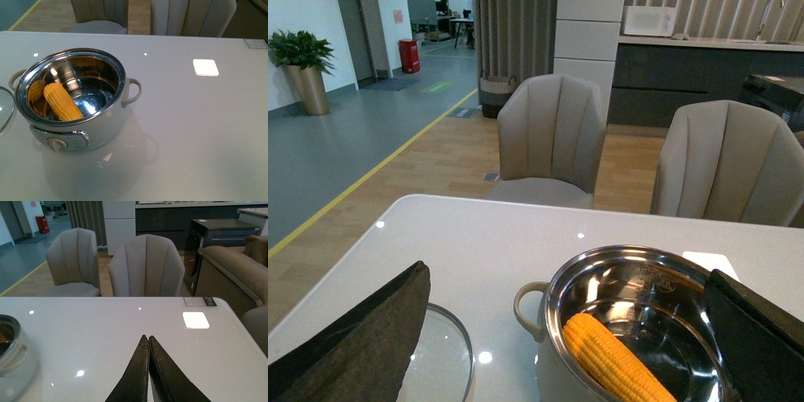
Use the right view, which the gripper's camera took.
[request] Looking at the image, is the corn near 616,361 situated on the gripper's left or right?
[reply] Right.
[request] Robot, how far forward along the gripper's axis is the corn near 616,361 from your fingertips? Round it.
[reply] 0.14 metres.
